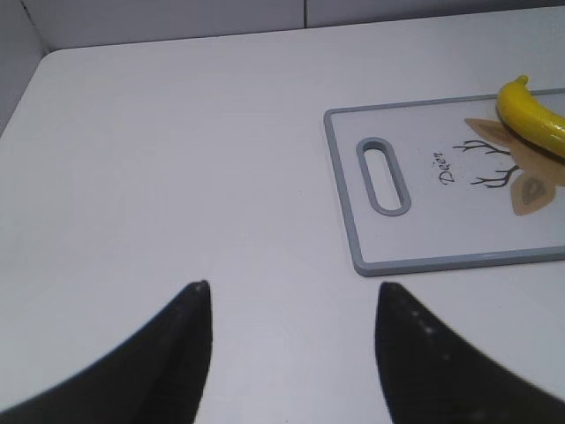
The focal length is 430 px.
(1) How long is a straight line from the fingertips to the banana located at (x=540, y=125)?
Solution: 43.2cm.
